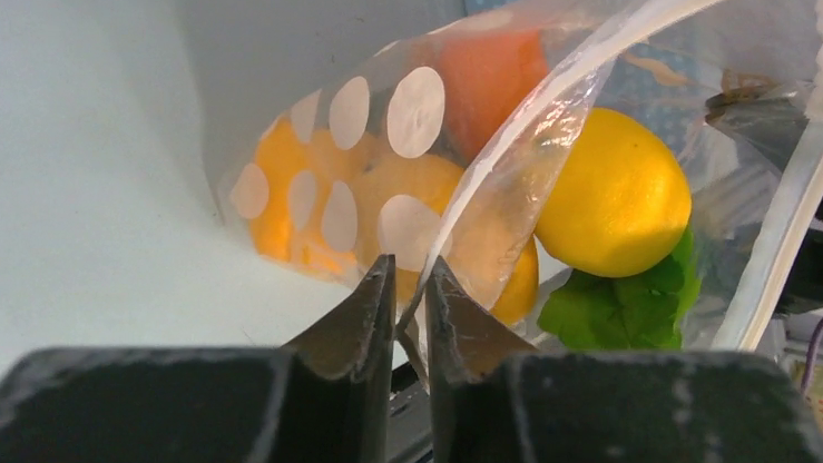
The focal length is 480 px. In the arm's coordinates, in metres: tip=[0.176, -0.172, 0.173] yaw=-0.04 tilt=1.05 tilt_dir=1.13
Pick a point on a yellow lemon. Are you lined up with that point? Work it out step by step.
Yellow lemon: pixel (618, 206)
Spot straight below the gripper: (262, 249)
Error right in the picture ≈ 0.065 m
Error up in the picture ≈ 0.019 m
Picture right, in the arm's axes = (cos(yaw), sin(yaw)) = (cos(-0.04), sin(-0.04)) = (0.999, -0.040)
Picture up, in the arm's axes = (-sin(yaw), cos(yaw)) = (0.040, 0.999)
Move = error right * picture right + error up * picture up = 0.065 * (0.999, -0.040) + 0.019 * (0.040, 0.999) = (0.066, 0.016) m
New position = tip + move = (0.176, -0.172) + (0.066, 0.016) = (0.242, -0.156) m
Distance to move = sqrt(0.066^2 + 0.016^2) = 0.068 m
Lined up (within 0.02 m)? 0.068 >= 0.02, so no
